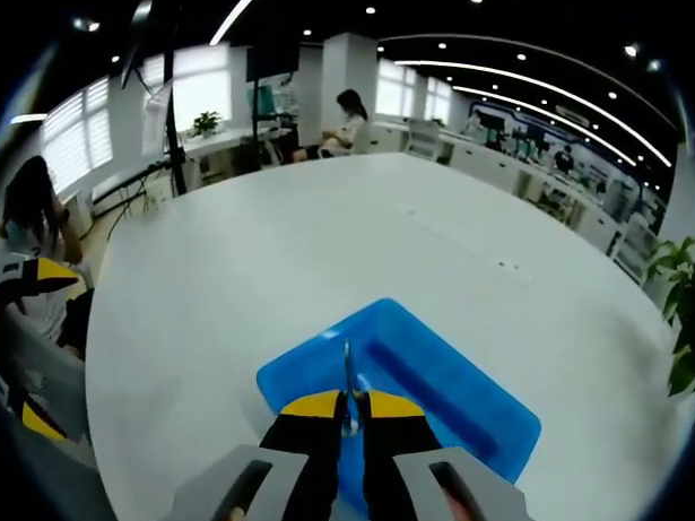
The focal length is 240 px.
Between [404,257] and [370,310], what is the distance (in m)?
0.170

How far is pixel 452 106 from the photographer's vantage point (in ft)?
16.445

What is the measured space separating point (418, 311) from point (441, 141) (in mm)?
2840

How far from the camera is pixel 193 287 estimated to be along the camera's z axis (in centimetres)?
25.9

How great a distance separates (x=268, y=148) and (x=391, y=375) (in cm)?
224.2

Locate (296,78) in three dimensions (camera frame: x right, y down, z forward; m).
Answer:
(-0.933, -3.352, 3.382)

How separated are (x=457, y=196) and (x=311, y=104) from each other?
14.385ft

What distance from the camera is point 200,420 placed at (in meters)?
0.135

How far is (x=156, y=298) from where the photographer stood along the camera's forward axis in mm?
236

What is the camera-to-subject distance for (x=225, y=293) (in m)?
0.256

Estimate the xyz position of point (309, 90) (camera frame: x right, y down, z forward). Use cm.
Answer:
(-72.4, -319.7, 363.3)

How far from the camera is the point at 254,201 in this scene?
0.474m

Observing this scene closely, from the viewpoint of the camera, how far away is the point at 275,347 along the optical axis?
205 mm

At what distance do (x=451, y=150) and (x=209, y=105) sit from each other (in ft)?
12.138

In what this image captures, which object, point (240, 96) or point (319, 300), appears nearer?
point (319, 300)

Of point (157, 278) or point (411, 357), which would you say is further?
point (157, 278)

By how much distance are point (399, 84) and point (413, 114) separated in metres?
0.875

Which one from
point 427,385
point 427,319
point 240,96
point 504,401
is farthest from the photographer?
point 240,96

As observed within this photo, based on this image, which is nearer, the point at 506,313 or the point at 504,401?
the point at 504,401

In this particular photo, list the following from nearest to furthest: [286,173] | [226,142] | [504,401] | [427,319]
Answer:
1. [504,401]
2. [427,319]
3. [286,173]
4. [226,142]

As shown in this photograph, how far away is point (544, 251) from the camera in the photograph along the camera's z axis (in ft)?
1.297

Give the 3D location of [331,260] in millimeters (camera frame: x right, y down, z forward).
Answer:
(-21, 0, 317)

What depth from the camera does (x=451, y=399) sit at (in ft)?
0.504
